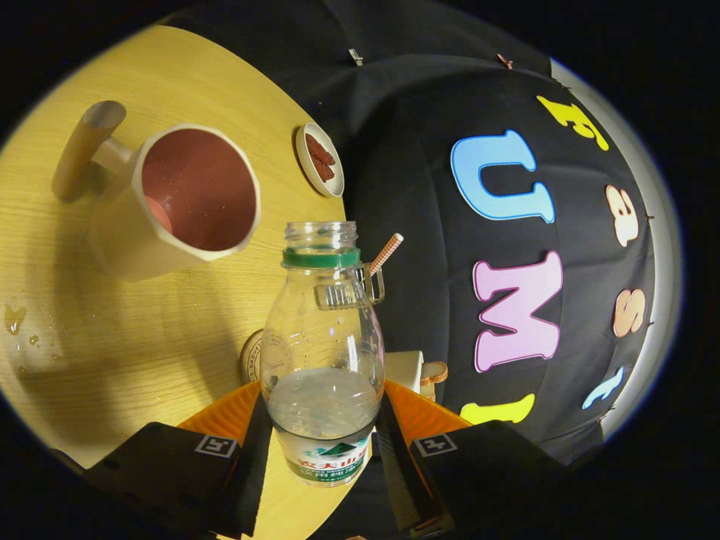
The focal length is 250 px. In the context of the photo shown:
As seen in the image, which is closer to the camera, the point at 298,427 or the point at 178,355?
the point at 298,427

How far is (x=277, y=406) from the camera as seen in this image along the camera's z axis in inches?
3.45

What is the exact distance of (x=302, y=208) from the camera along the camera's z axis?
47.6 centimetres

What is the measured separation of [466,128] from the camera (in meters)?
0.577

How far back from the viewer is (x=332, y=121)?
693mm

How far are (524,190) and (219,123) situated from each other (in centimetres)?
74.2

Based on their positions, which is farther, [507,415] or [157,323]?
[507,415]

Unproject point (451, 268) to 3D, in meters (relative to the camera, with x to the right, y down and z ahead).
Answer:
(0.241, -0.007, 0.613)

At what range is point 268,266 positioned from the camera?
34.4 cm

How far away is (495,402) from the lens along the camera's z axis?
58.6cm

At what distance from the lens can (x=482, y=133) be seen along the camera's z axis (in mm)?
567

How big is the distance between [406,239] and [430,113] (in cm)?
48.9

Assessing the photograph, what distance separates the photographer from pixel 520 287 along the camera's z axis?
1.873 feet

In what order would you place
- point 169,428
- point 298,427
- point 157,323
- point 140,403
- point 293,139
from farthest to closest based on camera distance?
1. point 293,139
2. point 157,323
3. point 140,403
4. point 298,427
5. point 169,428

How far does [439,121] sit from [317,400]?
2.709 ft

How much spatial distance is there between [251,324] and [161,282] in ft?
0.446

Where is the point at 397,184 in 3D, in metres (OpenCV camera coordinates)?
(0.111, -0.272, 0.640)

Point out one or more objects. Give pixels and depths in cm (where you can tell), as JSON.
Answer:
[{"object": "bottle", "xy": [323, 352], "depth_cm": 8.7}, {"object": "small dish", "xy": [319, 159], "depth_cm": 53.1}, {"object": "round coaster", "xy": [252, 356]}, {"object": "table", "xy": [88, 352]}, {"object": "cup", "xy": [177, 202]}]
